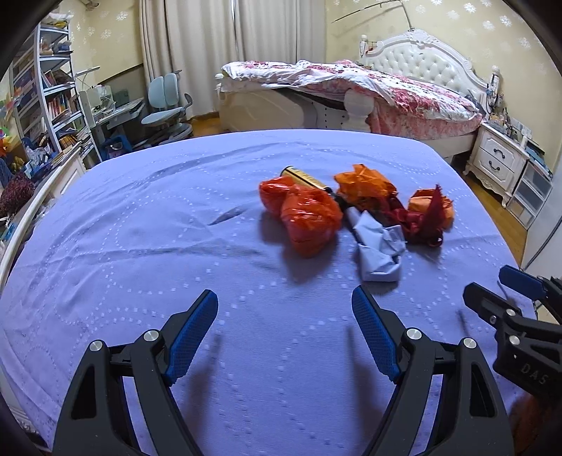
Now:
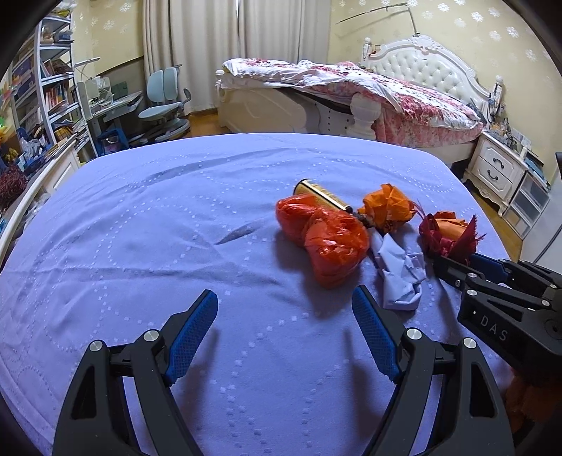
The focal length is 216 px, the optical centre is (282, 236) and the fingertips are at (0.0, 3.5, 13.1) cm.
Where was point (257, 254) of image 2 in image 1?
[244, 230]
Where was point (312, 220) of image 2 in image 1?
[287, 196]
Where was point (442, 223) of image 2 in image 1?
[422, 200]
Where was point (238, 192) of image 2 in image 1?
[230, 182]
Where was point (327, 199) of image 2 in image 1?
[306, 181]
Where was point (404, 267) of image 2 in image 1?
[382, 240]
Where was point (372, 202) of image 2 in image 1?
[343, 179]
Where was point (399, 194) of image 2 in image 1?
[372, 173]
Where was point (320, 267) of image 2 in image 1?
[293, 235]
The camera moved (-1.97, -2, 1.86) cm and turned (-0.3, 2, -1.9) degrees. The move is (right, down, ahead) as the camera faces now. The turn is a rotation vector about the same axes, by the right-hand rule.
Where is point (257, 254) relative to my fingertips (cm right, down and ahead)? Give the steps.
In image 1: (244, 230)
Lens distortion: small
With the camera's turn undone = (244, 230) rotated by (0.3, -2, 1.9) degrees = (236, 227)
Parallax in y = 227 − 254 = -27 px
Pixels from centre = 227 − 236 = -9 px
Depth = (focal length × move down − pixels from centre × move ahead) ÷ parallax = (216 × (-2) − (-9) × 1.86) ÷ (-27) = (-432 − (-16.74)) ÷ (-27) = -415.26 ÷ (-27) = 15.4 cm
Right of the camera = (x − centre x) × depth ÷ focal length = (257 − 282) × 15.4 ÷ 216 = -1.8 cm
Down from the camera = (y − centre y) × depth ÷ focal length = (254 − 236) × 15.4 ÷ 216 = 1.3 cm
From the fingertips = (right, down, depth) − fingertips = (-1.8, 1.3, 15.4) − (0.0, 3.5, 13.1) = (-1.8, -2.2, 2.3) cm
Between the fingers? no
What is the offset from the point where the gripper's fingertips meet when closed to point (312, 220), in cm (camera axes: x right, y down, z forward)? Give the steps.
In image 1: (287, 196)
Lens distortion: small
With the camera's turn undone = (287, 196) rotated by (0.3, -2, 1.9) degrees = (281, 195)
Parallax in x = 281 − 312 = -31 px
Pixels from centre = 281 − 282 = -1 px
Depth = (focal length × move right − pixels from centre × move ahead) ÷ parallax = (216 × (-1.97) − (-1) × 1.86) ÷ (-31) = (-425.52 − (-1.86)) ÷ (-31) = -423.66 ÷ (-31) = 13.7 cm
Right of the camera = (x − centre x) × depth ÷ focal length = (312 − 282) × 13.7 ÷ 216 = 1.9 cm
Down from the camera = (y − centre y) × depth ÷ focal length = (220 − 236) × 13.7 ÷ 216 = -1.0 cm
From the fingertips = (right, down, depth) − fingertips = (1.9, -1.0, 13.7) − (0.0, 3.5, 13.1) = (1.9, -4.5, 0.6) cm
Between the fingers? no
